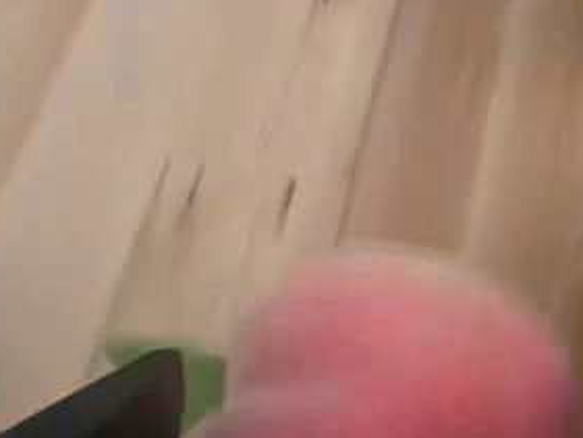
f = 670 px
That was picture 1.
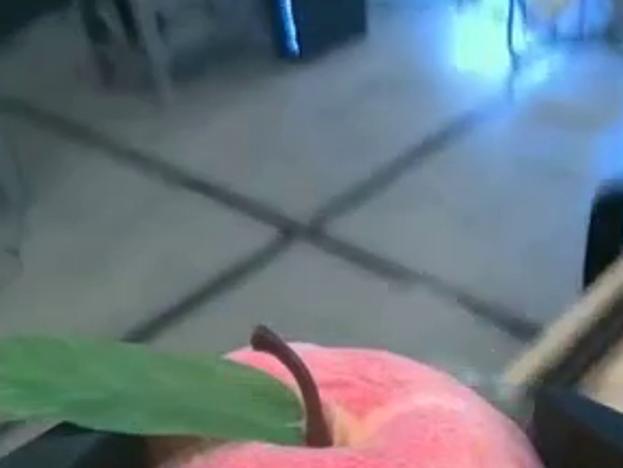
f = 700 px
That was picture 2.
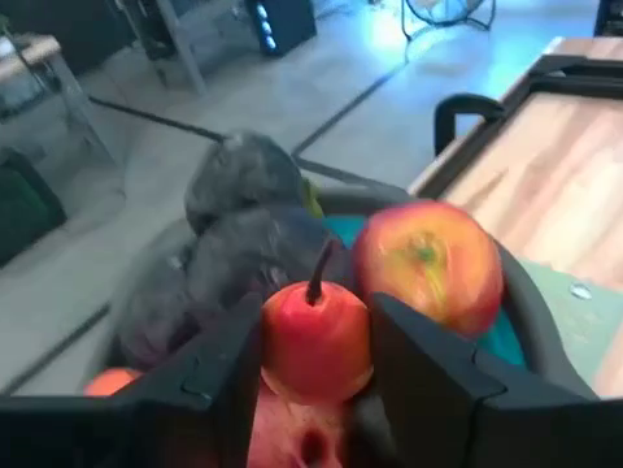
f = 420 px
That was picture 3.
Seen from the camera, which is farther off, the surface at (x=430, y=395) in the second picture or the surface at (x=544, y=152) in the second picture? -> the surface at (x=544, y=152) in the second picture
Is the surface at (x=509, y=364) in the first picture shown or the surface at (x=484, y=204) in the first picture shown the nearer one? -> the surface at (x=509, y=364) in the first picture shown
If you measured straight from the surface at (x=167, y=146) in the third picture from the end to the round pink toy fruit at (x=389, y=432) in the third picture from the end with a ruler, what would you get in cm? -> about 12.6cm
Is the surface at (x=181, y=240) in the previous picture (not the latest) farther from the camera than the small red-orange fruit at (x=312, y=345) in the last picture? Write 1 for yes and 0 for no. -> 1
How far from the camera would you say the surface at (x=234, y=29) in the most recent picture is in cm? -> about 385.4cm
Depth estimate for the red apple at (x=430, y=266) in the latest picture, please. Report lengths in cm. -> about 13.8cm
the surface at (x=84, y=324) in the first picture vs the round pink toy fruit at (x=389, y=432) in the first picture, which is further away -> the surface at (x=84, y=324) in the first picture
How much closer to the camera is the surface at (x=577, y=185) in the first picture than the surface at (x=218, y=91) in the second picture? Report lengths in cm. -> 337.0cm
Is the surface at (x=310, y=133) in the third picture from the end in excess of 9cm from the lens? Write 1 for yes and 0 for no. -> 1
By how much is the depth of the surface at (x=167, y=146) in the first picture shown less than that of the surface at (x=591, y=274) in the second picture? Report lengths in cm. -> 43.9cm
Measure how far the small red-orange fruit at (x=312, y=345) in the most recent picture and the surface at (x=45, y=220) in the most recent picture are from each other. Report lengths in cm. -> about 272.8cm
